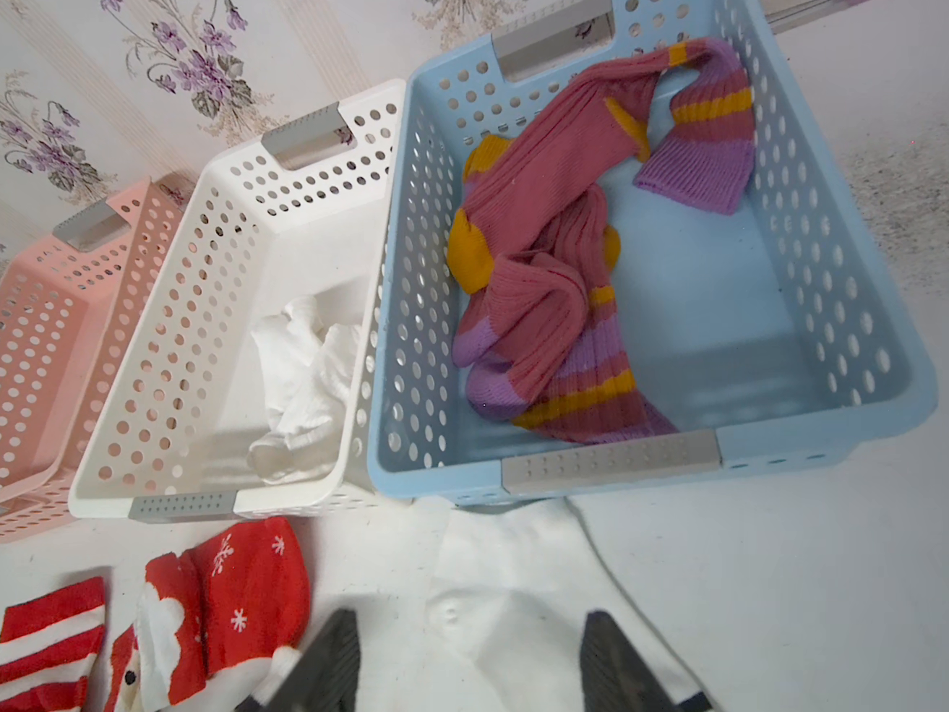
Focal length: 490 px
To get the white sock at (x=302, y=382) out of the picture by the longest sideways route, do I slide it left or right? right
To push the white sock at (x=302, y=382) off the nearer of the photo's left and right edges, which side of it do I poke, left or right? right
